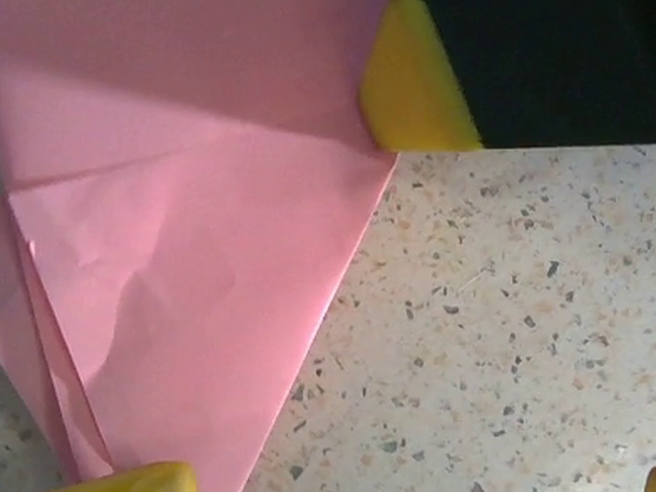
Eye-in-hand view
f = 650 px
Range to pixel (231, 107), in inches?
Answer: about 5.9 in
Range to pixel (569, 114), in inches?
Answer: about 4.2 in
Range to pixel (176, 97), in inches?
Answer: about 5.9 in
